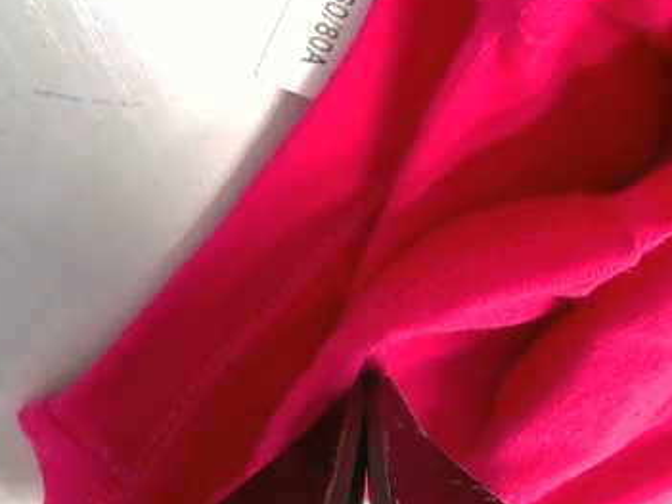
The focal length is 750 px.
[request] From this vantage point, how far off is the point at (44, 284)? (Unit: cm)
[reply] About 9.9 centimetres from the camera.
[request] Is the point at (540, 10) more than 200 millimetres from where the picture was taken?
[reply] No
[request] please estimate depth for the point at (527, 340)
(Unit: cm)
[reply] 13.5 centimetres or so.
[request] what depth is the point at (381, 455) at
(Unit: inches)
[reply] I'd estimate 3.9 inches.
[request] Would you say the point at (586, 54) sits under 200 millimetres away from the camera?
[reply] Yes
